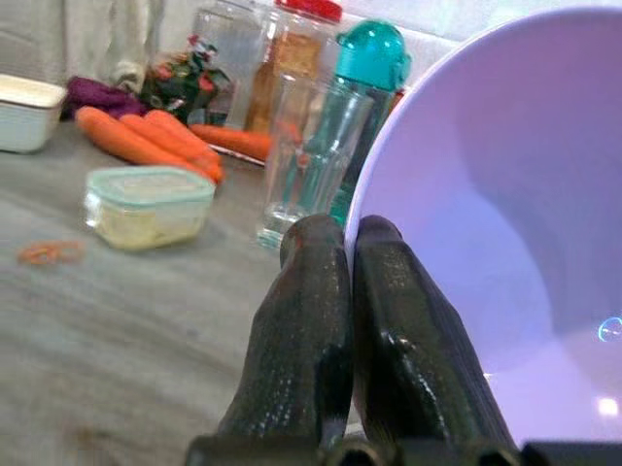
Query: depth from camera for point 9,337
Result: 0.190 m
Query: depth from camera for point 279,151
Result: 0.336 m
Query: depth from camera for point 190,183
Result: 0.318 m
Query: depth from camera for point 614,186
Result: 0.122 m
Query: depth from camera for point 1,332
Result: 0.191 m
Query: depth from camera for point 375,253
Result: 0.073 m
